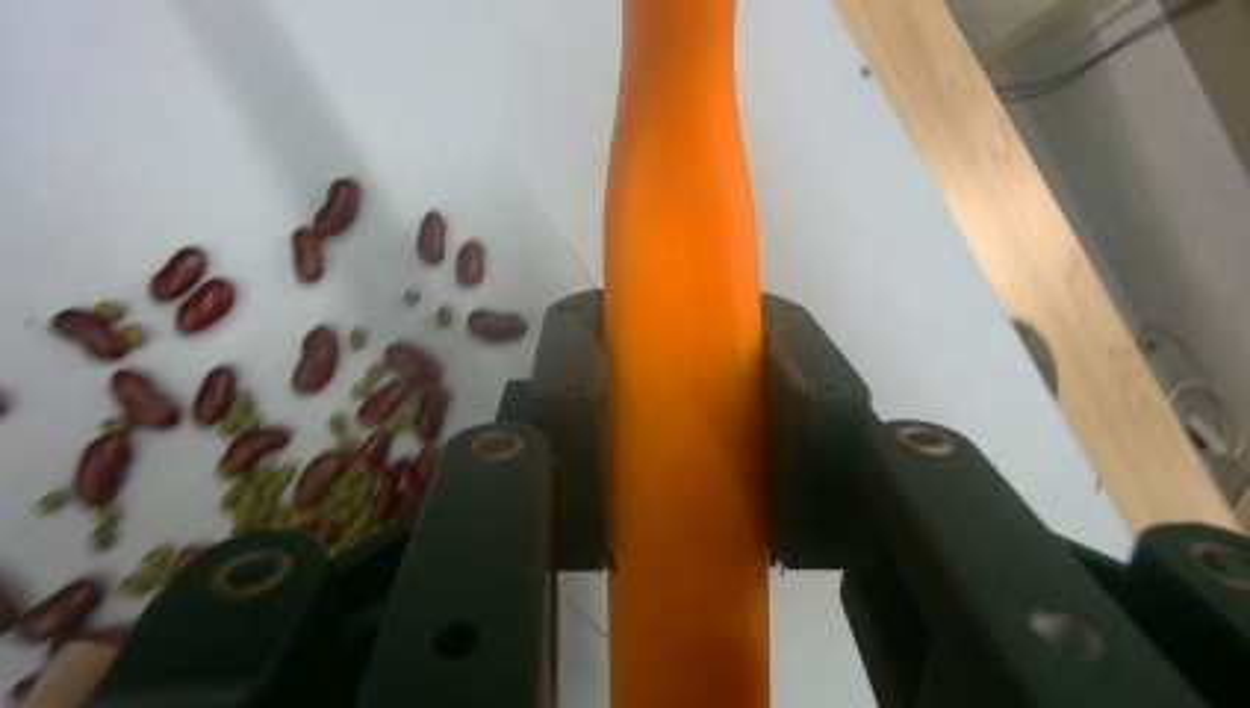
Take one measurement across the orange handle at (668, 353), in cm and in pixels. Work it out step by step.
True span: about 2.0 cm
Edge pixels: (611, 355), (759, 352)
Span in pixels = sqrt((759 - 611)^2 + (355 - 352)^2) = 148 px
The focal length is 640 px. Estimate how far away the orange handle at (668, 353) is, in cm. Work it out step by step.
Depth = focal length * true span / span in pixels = 640 * 2.0 / 148 = 8.6 cm
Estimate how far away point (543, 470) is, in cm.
6.8
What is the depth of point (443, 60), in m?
0.195
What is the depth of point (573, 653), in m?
0.177
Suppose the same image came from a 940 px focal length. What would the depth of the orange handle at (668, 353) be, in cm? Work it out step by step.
Depth = focal length * true span / span in pixels = 940 * 2.0 / 148 = 12.7 cm
